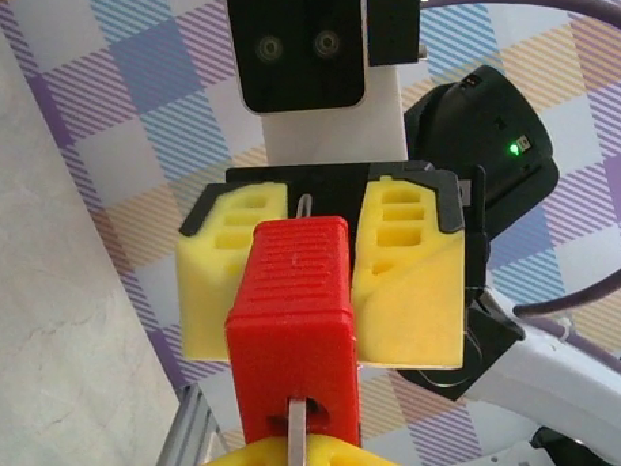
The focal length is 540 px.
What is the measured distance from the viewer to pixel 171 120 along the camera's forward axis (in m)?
0.664

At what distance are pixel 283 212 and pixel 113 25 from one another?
594 mm

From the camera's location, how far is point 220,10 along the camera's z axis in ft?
2.121

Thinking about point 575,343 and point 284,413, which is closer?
point 284,413

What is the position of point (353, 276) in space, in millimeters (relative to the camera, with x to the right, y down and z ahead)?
(9, 10, 116)

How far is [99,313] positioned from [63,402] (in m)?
0.131

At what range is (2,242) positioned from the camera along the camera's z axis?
1.324 feet

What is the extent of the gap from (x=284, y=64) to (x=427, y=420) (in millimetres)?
686

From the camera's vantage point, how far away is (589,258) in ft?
2.354

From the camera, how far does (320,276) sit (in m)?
0.093

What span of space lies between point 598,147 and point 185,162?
0.522m

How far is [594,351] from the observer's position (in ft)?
1.204

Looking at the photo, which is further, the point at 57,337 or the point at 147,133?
the point at 147,133

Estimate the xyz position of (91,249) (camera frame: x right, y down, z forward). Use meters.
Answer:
(-0.232, 0.017, 0.557)

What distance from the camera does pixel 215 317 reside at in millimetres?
120

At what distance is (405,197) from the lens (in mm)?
151

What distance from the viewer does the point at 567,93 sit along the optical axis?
678 millimetres

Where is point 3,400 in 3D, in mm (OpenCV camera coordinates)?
(-202, 110, 335)

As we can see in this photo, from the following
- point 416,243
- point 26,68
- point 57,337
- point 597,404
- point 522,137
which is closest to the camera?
point 416,243

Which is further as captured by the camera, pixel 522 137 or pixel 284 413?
pixel 522 137

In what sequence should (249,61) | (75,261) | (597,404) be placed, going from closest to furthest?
1. (249,61)
2. (597,404)
3. (75,261)

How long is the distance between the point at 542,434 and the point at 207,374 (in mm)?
439
